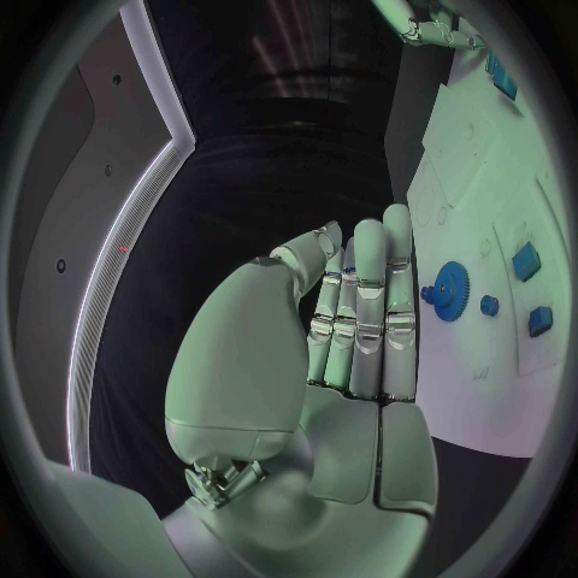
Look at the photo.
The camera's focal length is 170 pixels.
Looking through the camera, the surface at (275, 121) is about 106.0 cm away.
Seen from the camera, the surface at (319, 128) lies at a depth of 101.2 cm.
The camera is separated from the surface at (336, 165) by 86.6 cm.
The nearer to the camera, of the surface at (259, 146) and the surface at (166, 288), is the surface at (166, 288).
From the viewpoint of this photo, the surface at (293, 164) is 93.3 cm away.
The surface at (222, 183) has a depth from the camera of 102.2 cm.
